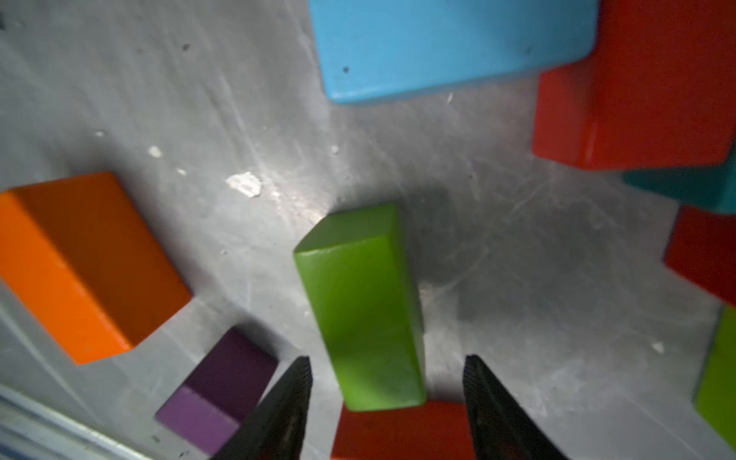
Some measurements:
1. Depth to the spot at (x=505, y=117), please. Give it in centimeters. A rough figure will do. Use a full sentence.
The picture puts the spot at (x=505, y=117) at a depth of 8 cm.
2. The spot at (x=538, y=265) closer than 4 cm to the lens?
Nope.
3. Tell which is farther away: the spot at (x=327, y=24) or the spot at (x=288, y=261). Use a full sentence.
When the spot at (x=327, y=24) and the spot at (x=288, y=261) are compared by camera distance, the farther is the spot at (x=288, y=261).
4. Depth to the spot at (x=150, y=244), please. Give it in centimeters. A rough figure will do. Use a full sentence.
In camera coordinates, the spot at (x=150, y=244) has a depth of 11 cm.
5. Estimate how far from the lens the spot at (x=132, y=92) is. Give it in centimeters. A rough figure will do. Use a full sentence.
Relative to the camera, the spot at (x=132, y=92) sits at a depth of 9 cm.
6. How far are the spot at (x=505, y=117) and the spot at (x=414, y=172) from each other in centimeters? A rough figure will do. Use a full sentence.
A string stretched from the spot at (x=505, y=117) to the spot at (x=414, y=172) would measure 3 cm.
